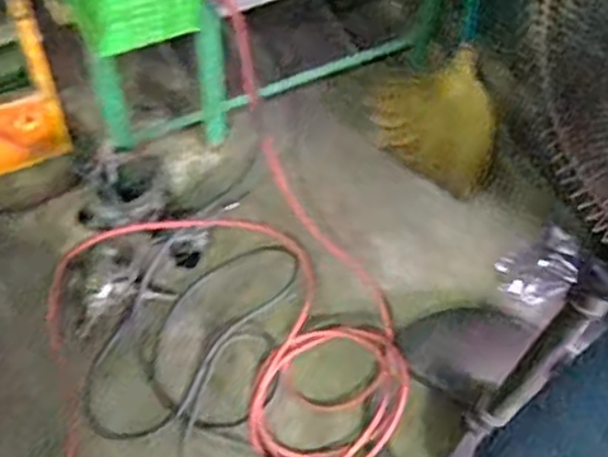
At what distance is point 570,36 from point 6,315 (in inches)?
46.39

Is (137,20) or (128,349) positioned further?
(128,349)

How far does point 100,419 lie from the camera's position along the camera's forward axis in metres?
1.340

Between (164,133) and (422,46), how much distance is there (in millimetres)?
560

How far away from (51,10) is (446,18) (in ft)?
2.481

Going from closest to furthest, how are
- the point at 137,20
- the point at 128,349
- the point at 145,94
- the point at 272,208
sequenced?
the point at 137,20 < the point at 128,349 < the point at 272,208 < the point at 145,94

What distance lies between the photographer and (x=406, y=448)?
129.6cm

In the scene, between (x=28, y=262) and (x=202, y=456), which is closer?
(x=202, y=456)

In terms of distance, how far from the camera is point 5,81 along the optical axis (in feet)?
5.641

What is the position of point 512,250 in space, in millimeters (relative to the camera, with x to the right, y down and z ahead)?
(400, 43, 1527)

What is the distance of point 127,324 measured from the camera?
1.409 m

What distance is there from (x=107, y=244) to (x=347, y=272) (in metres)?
0.443

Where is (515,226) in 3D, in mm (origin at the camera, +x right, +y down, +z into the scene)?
(409, -4, 1535)

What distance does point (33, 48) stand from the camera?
138.7cm

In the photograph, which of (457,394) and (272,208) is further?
(272,208)

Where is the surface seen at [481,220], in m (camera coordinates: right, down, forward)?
(0.357, -0.016, 1.598)

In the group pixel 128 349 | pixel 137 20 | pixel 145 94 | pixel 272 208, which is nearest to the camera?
pixel 137 20

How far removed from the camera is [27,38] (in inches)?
53.85

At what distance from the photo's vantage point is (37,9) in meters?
1.332

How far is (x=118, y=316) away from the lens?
1.377 meters

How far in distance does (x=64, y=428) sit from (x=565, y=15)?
1096mm

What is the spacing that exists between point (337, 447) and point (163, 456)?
287mm

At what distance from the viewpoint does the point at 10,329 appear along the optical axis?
1425mm
